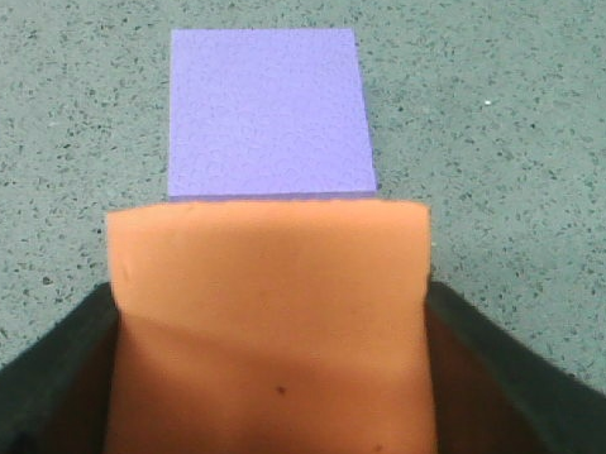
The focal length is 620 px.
I want to know how far the point at column 14, row 259 is from the point at column 39, row 443. I need it in centimeters.
16.7
I want to know how far the point at column 15, row 63 is from the point at column 487, row 49. I need it in centimeters.
20.8
I want to know how far the point at column 266, row 186 is from the point at column 444, row 245. I need it in centimeters.
9.2
Who's farther from the camera here, the point at column 15, row 63 or the point at column 39, row 443?
point at column 15, row 63
Am I right that the point at column 487, row 49 is closer to the camera than the point at column 14, row 259, or not? Return a boolean.
false
